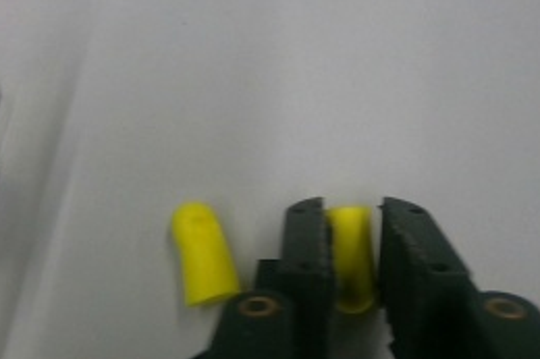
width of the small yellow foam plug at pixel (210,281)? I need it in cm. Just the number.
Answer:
1.1
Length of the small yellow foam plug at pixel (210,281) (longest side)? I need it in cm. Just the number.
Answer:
2.5
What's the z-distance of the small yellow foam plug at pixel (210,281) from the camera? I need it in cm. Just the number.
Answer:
10.2
